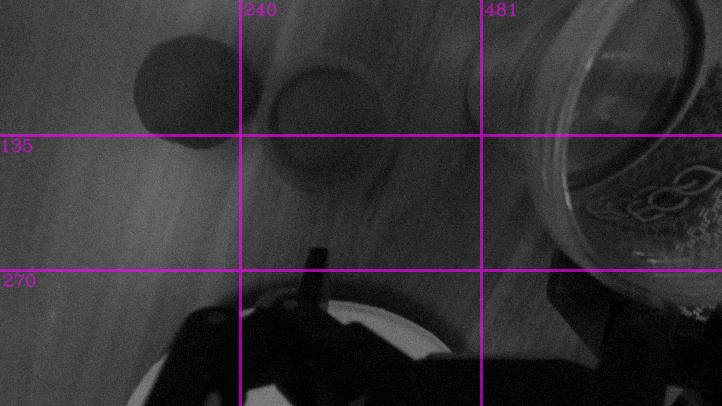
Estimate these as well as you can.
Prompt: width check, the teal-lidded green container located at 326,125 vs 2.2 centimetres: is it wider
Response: Yes

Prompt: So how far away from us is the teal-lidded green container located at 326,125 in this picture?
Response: Roughly 15.3 centimetres from the viewpoint.

